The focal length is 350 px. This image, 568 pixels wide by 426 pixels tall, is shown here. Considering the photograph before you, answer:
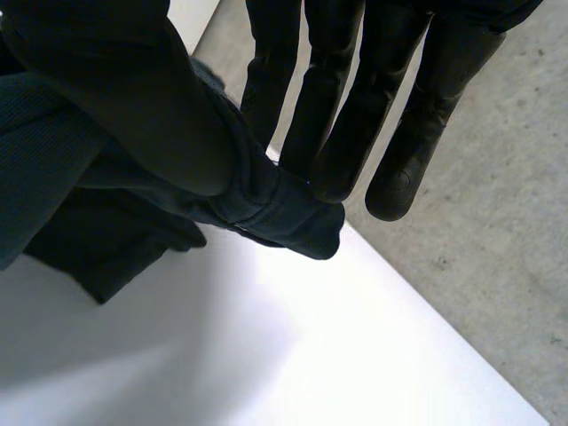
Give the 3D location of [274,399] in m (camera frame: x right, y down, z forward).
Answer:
(-0.005, 0.153, 0.280)

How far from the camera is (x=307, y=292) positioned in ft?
1.415

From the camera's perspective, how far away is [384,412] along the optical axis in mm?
346

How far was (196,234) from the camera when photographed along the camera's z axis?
0.369m

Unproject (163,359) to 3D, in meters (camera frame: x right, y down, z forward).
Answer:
(-0.085, 0.108, 0.251)

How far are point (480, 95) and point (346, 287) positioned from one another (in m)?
0.399

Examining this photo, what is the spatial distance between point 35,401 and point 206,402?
103mm

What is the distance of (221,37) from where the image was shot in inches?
33.87

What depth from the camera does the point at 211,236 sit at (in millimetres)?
400

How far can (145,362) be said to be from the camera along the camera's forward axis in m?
0.241

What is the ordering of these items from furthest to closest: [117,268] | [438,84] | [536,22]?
[536,22] > [117,268] > [438,84]

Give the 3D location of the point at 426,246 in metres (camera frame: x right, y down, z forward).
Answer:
(0.270, 0.067, 0.647)

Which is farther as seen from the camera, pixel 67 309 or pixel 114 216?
pixel 114 216

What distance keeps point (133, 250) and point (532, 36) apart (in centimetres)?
65.0

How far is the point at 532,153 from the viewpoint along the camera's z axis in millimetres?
553

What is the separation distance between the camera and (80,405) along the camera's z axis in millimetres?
198

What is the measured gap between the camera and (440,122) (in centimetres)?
11.5

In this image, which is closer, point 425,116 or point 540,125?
point 425,116

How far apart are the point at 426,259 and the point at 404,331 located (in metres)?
0.189

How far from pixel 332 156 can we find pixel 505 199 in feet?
1.898

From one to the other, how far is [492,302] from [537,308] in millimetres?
64

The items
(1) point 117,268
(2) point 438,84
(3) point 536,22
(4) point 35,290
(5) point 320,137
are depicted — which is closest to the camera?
(2) point 438,84
